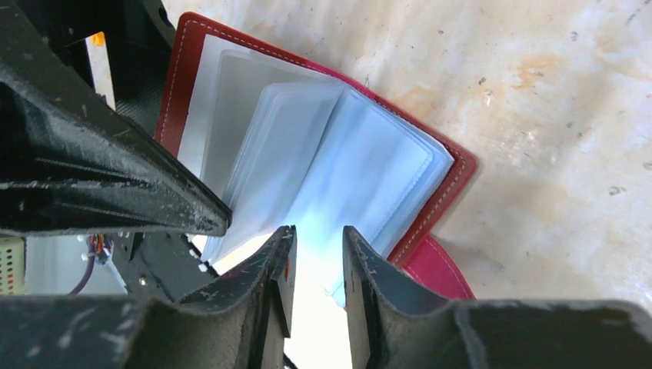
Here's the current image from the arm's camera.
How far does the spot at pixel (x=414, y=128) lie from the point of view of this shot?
0.15 metres

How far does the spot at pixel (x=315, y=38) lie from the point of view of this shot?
0.18 metres

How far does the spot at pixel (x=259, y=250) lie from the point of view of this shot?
0.11 metres

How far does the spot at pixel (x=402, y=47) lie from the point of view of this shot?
0.15 metres

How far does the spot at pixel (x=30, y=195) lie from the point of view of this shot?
0.13 metres

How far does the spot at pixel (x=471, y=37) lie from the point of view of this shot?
0.13 metres

